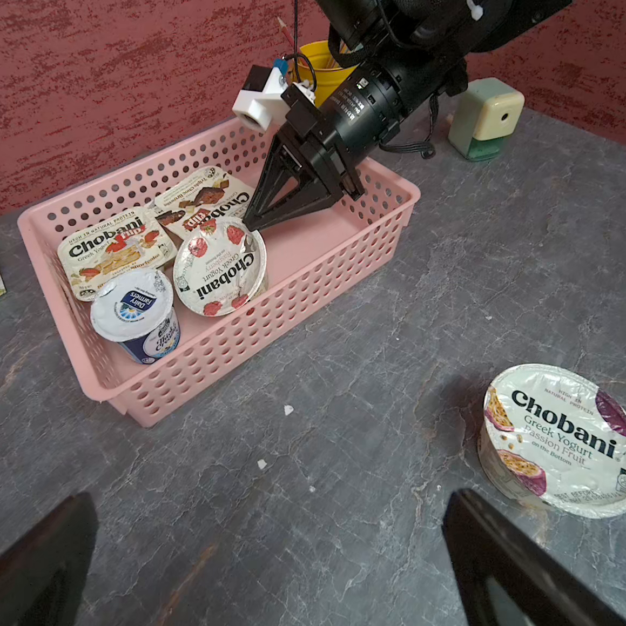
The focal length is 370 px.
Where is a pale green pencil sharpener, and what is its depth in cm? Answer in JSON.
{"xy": [485, 118], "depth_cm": 46.9}
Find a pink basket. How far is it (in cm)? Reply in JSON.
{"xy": [253, 329], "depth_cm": 32.3}
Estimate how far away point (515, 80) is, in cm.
64.9
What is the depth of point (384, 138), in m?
0.30
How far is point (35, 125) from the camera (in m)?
0.51
